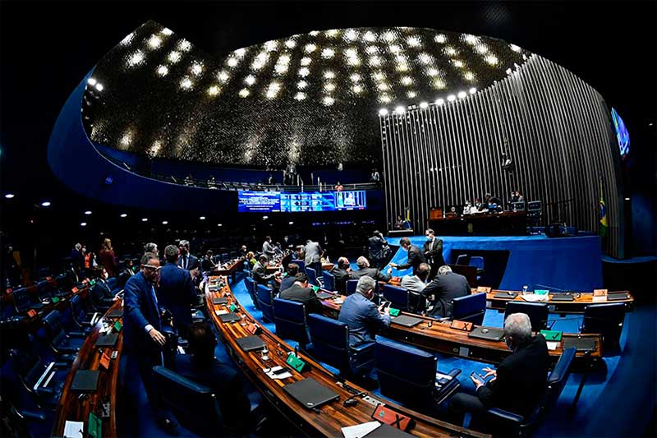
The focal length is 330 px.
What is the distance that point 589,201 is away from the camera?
34.2ft

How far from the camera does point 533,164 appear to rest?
12.9 meters

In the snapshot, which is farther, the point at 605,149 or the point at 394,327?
the point at 605,149

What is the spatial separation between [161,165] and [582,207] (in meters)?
20.0

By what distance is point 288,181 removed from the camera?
72.9ft

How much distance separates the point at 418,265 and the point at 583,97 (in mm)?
8396

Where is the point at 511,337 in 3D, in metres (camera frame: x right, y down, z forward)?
(1.37, 0.88, 2.48)

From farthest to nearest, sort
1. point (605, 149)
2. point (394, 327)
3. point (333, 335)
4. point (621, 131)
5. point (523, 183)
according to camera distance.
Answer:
point (523, 183)
point (605, 149)
point (621, 131)
point (394, 327)
point (333, 335)

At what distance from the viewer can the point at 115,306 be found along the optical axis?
5.34 metres

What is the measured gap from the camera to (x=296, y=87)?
1947 centimetres

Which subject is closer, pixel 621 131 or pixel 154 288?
pixel 154 288

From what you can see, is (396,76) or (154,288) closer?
(154,288)

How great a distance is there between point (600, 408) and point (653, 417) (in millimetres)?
1221

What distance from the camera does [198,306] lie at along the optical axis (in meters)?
6.57

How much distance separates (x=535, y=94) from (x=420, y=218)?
23.6 feet

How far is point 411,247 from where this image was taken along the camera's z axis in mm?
7125

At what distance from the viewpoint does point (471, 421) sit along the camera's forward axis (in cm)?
247

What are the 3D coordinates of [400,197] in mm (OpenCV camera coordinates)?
(3739, -1111, 17266)

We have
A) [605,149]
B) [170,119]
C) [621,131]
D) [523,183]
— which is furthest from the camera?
[170,119]

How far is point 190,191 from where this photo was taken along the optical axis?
16.0 meters

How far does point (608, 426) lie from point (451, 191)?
1417 centimetres

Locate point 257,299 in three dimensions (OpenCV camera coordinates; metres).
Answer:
(-1.47, 1.66, 6.86)

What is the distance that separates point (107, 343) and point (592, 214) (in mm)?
12595
